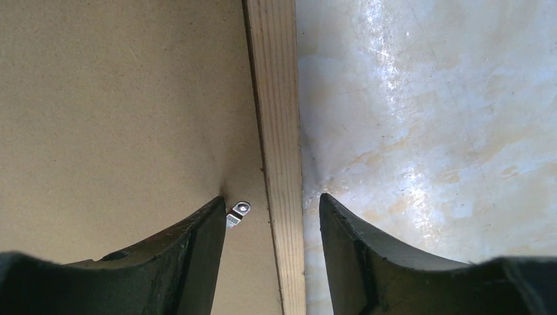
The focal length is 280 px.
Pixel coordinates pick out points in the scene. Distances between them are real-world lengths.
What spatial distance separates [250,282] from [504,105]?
0.181 meters

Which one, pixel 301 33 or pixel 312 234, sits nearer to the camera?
pixel 301 33

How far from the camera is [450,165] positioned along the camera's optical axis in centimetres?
14.3

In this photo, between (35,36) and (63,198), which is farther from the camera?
(63,198)

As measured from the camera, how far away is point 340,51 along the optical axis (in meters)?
0.113

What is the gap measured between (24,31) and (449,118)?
18.0 centimetres

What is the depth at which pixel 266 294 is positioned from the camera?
0.688 ft

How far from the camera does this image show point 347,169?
146 millimetres

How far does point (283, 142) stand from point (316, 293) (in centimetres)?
13.3

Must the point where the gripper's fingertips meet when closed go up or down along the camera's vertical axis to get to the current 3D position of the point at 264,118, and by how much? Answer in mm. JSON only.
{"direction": "up", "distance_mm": 39}

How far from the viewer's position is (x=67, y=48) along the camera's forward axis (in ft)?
0.373

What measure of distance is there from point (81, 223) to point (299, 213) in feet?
0.432

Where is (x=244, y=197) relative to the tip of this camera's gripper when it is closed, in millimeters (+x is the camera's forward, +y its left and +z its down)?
(8, 15, 0)

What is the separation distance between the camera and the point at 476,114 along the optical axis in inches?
4.97

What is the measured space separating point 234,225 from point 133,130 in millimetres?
76

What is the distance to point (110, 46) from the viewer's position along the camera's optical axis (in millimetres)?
113

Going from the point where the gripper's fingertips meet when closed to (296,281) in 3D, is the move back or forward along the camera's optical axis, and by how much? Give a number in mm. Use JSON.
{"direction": "forward", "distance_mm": 50}

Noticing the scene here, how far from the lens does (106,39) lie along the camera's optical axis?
0.366ft

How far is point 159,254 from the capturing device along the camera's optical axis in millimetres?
72

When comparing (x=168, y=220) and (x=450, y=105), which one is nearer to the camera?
(x=450, y=105)

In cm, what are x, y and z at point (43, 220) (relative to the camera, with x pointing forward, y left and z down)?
(17.0, 14.2, 3.7)

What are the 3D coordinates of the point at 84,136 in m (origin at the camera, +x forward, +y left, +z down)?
(0.137, 0.095, -0.011)

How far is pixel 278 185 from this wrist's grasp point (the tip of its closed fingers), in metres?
0.008

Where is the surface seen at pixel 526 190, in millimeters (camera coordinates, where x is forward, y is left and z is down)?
(150, -132, 17)

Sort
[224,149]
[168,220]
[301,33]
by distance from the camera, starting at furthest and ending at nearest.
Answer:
[168,220], [224,149], [301,33]

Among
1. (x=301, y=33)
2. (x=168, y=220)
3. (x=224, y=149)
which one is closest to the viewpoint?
(x=301, y=33)

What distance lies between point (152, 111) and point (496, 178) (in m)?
0.175
